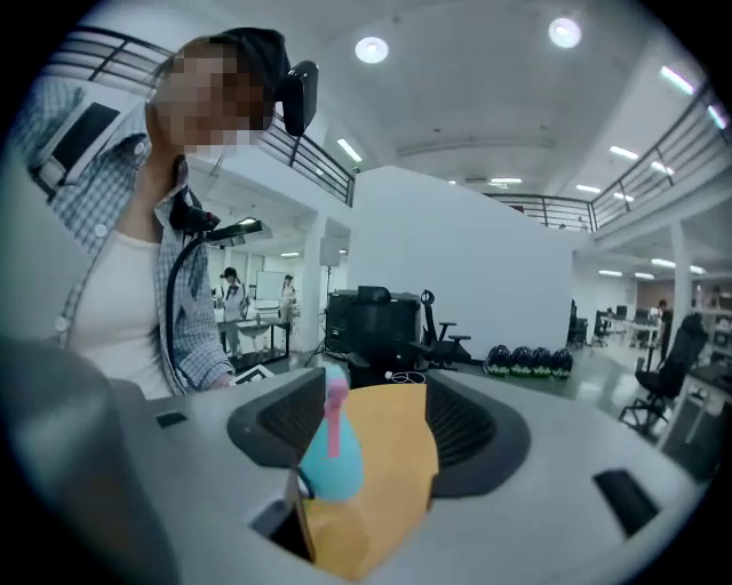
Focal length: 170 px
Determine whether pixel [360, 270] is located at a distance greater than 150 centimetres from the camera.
yes
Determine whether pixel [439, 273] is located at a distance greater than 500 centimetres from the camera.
no
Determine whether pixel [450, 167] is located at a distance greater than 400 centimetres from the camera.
yes
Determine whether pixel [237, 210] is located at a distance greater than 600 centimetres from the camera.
no
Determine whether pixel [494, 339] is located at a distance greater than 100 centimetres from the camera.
yes
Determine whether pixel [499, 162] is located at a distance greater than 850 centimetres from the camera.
no
